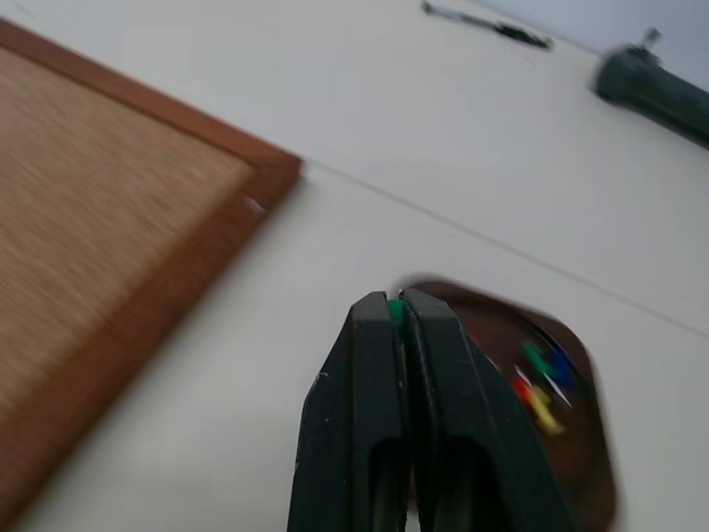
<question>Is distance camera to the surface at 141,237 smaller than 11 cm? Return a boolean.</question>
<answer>False</answer>
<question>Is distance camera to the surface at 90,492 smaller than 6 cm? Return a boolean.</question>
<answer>False</answer>
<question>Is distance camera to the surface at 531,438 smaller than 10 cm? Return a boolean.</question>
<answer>True</answer>
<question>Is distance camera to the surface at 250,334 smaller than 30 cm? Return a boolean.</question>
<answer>True</answer>
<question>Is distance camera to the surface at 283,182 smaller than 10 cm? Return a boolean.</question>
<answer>False</answer>
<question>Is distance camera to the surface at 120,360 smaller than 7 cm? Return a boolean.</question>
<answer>False</answer>
